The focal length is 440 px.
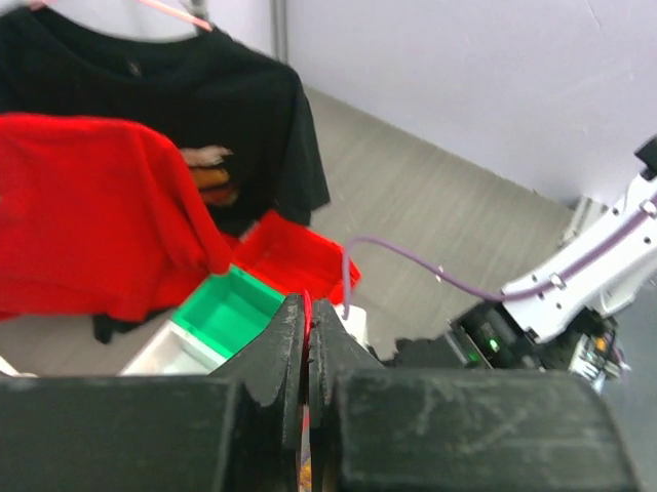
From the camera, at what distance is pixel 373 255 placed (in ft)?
2.602

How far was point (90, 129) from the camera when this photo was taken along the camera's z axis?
371 mm

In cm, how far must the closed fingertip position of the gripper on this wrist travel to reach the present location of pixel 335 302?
55.9

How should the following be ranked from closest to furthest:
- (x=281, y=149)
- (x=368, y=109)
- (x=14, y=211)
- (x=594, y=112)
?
(x=14, y=211) → (x=281, y=149) → (x=594, y=112) → (x=368, y=109)

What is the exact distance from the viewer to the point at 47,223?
437 millimetres

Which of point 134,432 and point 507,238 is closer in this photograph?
point 134,432

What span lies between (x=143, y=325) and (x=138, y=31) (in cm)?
47.2

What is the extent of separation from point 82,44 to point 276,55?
0.613 m

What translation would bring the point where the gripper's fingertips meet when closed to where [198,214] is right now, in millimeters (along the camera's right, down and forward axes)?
(-145, -56, 367)

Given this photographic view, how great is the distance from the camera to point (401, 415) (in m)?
0.033

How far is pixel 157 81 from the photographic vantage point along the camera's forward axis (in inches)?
19.66

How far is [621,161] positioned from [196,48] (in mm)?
731

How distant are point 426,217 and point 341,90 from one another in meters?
0.387

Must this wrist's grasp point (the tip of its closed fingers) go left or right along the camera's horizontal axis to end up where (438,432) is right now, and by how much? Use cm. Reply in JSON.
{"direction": "right", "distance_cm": 1.6}

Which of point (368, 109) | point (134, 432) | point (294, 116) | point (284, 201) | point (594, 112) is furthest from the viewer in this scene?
point (368, 109)

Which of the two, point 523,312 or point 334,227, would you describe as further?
point 334,227

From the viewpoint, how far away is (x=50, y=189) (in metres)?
0.403

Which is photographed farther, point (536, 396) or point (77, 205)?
point (77, 205)

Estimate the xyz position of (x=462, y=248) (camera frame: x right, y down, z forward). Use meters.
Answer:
(0.241, 0.005, 0.811)

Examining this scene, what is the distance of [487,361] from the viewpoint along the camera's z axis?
452 mm

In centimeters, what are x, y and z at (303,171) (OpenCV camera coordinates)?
(-3.2, -9.3, 55.5)

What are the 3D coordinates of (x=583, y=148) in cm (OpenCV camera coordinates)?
(46.0, -17.7, 81.3)

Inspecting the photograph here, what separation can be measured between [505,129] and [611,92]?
18.3 centimetres

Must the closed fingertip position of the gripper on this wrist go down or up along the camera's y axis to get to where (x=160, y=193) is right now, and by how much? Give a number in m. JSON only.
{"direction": "up", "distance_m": 0.074}

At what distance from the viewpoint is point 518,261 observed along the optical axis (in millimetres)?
800

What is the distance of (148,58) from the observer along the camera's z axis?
1.635 ft

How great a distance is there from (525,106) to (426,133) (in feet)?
0.701
